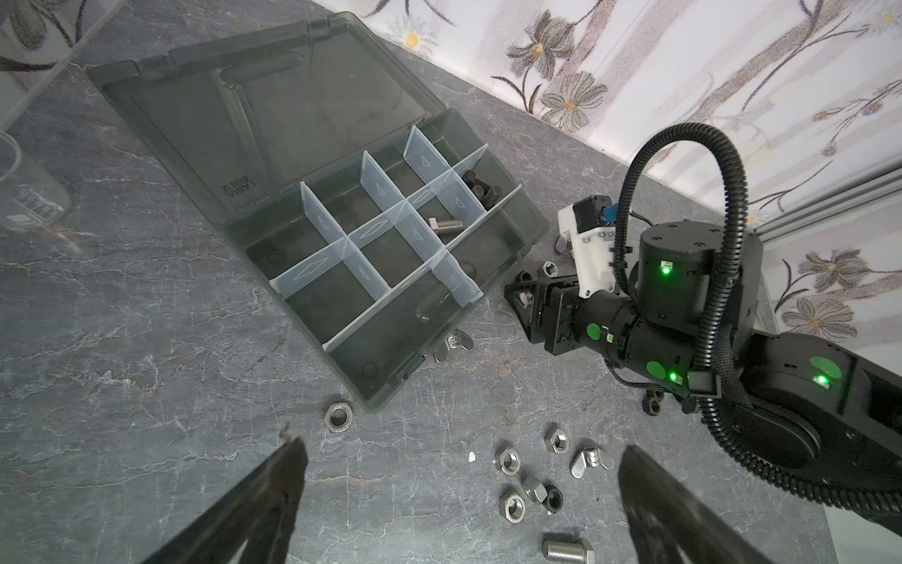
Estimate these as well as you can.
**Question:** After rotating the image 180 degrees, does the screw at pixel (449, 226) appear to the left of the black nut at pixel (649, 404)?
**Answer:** no

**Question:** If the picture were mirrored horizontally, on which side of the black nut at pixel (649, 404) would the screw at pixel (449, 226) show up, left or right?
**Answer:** right

